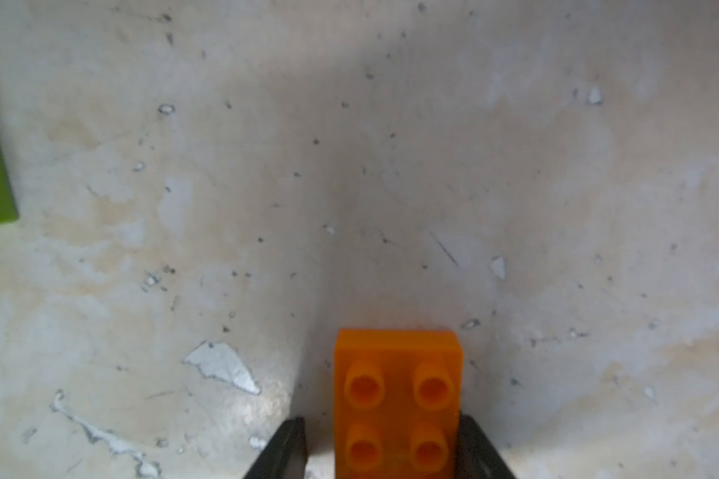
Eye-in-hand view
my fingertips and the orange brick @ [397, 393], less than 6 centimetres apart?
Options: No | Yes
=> Yes
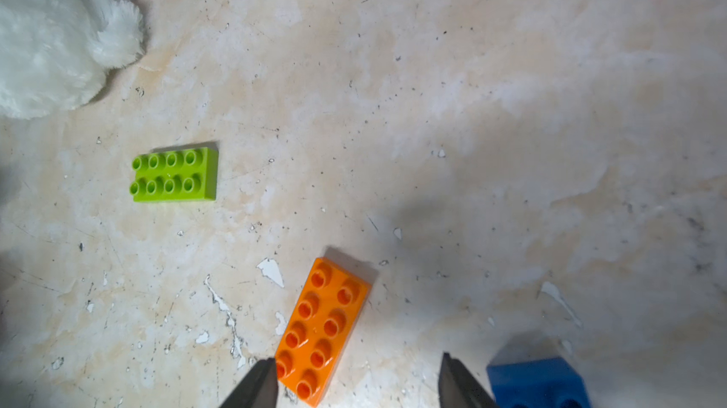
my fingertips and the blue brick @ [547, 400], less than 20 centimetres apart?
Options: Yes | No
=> Yes
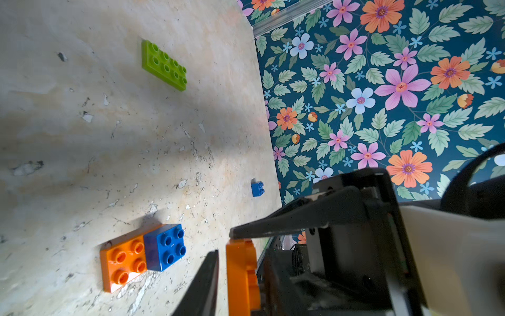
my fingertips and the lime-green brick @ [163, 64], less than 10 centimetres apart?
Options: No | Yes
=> No
